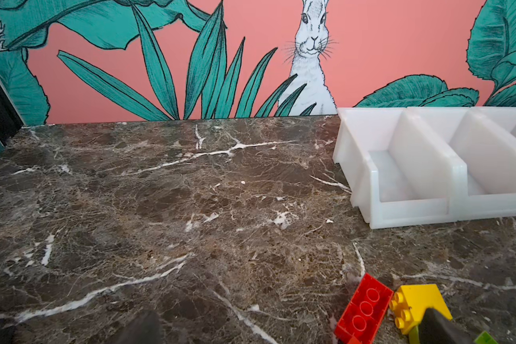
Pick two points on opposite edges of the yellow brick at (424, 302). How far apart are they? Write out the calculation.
True size ≈ 4.8 cm
Opposite edges: (393, 313), (442, 297)
Size in the image = √((442 − 393)² + (313 − 297)²) = 52 px
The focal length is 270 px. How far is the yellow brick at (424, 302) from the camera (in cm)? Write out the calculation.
Depth = focal length × true size / size in the image = 270 × 4.8 / 52 = 24.9 cm
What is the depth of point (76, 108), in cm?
48.0
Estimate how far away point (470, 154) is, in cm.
43.5
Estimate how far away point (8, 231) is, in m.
0.307
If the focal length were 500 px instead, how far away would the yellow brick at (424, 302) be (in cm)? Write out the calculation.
Depth = focal length × true size / size in the image = 500 × 4.8 / 52 = 46.2 cm
